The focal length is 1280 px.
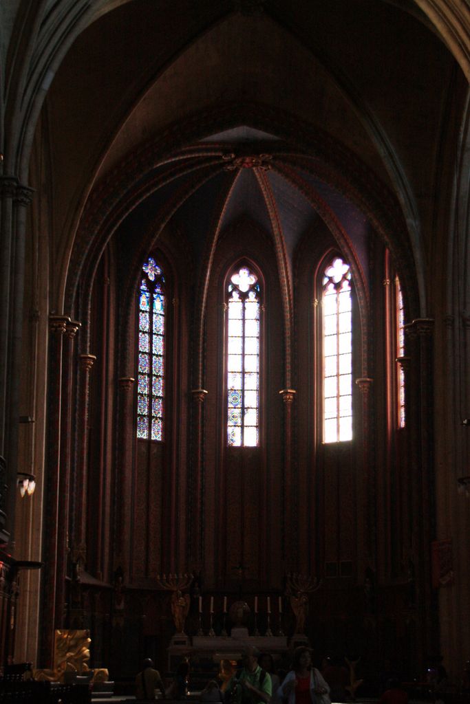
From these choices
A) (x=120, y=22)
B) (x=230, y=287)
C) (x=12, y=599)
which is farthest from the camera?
(x=230, y=287)

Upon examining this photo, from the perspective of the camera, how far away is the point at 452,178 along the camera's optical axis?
25.9 m

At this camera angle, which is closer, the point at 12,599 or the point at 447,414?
the point at 12,599

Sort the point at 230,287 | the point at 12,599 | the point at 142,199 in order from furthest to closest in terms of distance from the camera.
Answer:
the point at 230,287, the point at 142,199, the point at 12,599

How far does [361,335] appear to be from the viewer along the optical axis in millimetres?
33188

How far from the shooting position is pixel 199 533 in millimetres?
33438

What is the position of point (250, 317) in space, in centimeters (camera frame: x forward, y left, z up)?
(3559, -44, 97)

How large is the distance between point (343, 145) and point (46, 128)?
6.92m

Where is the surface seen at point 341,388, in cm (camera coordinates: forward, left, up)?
(3378, -283, -96)

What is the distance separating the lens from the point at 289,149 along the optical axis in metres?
30.7

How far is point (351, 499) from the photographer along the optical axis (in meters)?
32.8

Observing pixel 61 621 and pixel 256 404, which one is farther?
pixel 256 404

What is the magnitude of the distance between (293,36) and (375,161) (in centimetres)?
348

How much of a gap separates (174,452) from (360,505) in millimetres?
5157

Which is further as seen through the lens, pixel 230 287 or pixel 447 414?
pixel 230 287

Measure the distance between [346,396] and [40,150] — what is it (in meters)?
11.5

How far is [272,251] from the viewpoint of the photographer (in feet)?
117

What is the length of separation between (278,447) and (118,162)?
955 cm

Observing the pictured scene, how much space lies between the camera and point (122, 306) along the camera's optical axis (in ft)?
109

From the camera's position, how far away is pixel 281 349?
114 ft

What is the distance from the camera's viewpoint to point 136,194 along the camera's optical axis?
30.3 metres

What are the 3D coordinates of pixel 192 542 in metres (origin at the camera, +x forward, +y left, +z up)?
(33.25, 1.11, -4.98)

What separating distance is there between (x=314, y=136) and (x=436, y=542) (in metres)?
9.80
